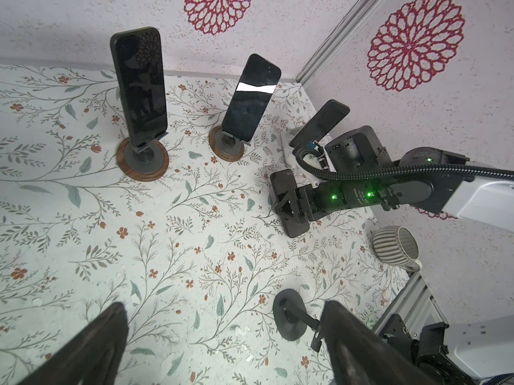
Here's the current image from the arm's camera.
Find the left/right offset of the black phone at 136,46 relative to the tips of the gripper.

Looks like 10.8cm left.

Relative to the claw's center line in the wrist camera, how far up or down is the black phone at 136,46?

Should be 11.8cm up.

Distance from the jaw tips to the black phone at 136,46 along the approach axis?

25.0cm in the pointing direction.

